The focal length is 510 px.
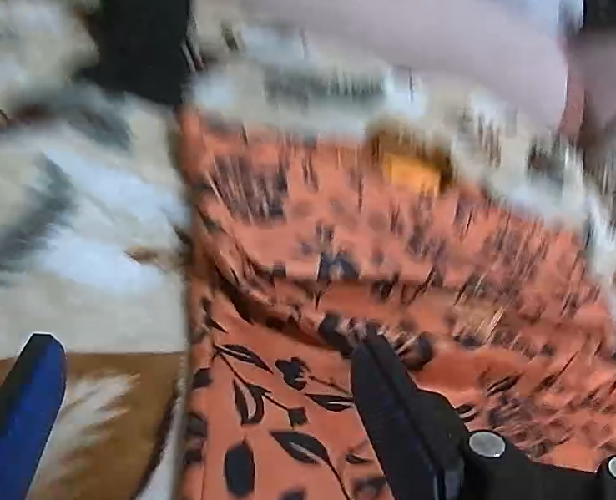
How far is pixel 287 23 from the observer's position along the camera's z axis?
2.081 feet

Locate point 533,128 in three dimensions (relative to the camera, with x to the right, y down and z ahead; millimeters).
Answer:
(397, -197, 808)

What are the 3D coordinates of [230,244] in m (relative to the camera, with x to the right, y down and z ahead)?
(-0.047, -0.003, 0.313)

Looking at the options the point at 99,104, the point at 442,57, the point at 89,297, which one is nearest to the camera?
the point at 89,297

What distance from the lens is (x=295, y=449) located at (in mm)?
247

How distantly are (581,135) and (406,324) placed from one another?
75.5 cm

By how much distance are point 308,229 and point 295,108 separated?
22.1cm

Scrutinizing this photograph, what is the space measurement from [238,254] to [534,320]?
0.305 meters

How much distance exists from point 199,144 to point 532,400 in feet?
1.092

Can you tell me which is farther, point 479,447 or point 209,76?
point 209,76

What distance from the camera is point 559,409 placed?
1.232 ft

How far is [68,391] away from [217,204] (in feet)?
0.538

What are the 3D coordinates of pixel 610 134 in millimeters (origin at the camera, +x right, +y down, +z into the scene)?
(588, -199, 839)

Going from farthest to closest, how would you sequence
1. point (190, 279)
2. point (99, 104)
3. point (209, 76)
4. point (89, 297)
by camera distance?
point (209, 76) > point (99, 104) > point (190, 279) > point (89, 297)

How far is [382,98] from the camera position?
63.6cm

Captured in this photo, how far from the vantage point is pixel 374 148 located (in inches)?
20.64

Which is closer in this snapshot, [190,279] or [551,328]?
[190,279]

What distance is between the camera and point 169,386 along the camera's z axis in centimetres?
25.4

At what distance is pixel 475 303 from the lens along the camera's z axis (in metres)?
0.424

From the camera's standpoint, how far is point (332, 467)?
0.248 meters

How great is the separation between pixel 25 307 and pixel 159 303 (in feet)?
0.257

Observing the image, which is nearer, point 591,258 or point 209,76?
point 209,76

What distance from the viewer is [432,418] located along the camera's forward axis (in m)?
0.089
